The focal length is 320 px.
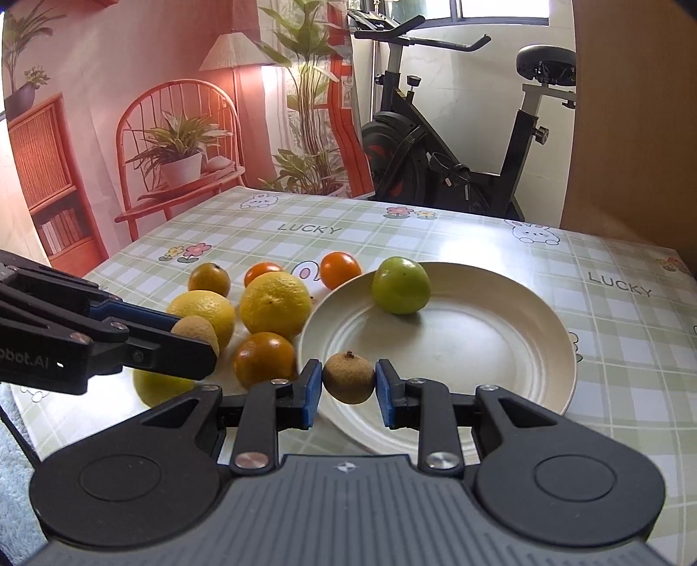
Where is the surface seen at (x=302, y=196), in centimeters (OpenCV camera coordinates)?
(-8.0, -16.7, 57.3)

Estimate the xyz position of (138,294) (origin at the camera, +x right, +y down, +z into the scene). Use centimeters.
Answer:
(-25.5, 0.8, 34.1)

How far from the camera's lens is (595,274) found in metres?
0.30

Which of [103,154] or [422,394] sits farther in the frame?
[103,154]

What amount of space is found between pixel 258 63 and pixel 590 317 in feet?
3.60

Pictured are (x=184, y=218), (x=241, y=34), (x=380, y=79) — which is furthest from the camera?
(x=380, y=79)

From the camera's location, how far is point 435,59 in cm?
113.3

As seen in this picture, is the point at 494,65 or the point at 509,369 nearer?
the point at 509,369

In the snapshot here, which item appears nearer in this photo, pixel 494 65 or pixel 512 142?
pixel 512 142

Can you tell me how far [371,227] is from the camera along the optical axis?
42.9 cm

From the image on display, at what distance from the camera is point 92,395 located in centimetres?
21.2

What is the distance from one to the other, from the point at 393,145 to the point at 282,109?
0.45m

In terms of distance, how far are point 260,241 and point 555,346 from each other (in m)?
0.36

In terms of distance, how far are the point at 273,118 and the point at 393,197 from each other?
591mm

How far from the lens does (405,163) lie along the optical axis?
3.888 ft

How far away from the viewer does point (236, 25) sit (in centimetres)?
72.6

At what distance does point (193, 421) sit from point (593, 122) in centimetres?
64.4

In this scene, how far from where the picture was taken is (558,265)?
31.9 cm

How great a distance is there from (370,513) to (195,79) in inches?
41.83

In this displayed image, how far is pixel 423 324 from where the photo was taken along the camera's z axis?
0.26 meters

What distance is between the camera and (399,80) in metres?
1.09

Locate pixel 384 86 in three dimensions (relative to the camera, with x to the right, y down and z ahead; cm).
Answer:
(15.1, -80.0, 110.9)

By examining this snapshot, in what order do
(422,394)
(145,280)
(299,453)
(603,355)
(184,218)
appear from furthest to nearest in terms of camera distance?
1. (184,218)
2. (145,280)
3. (603,355)
4. (299,453)
5. (422,394)
